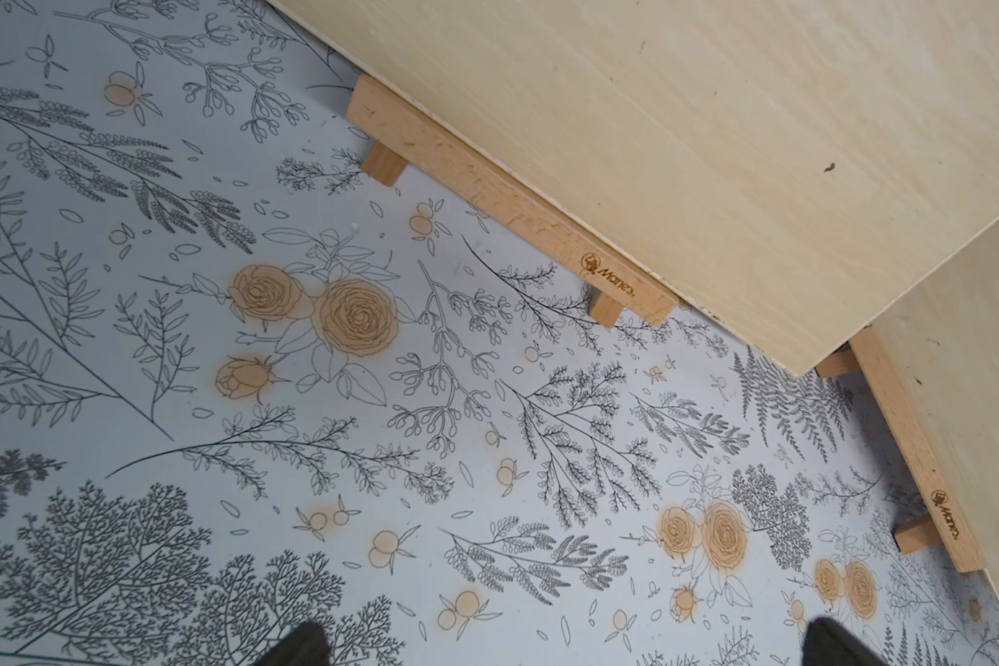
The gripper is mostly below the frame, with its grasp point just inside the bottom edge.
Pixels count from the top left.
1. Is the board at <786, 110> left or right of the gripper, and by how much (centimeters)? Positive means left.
-10.7
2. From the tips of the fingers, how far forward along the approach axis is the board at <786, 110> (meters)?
0.194
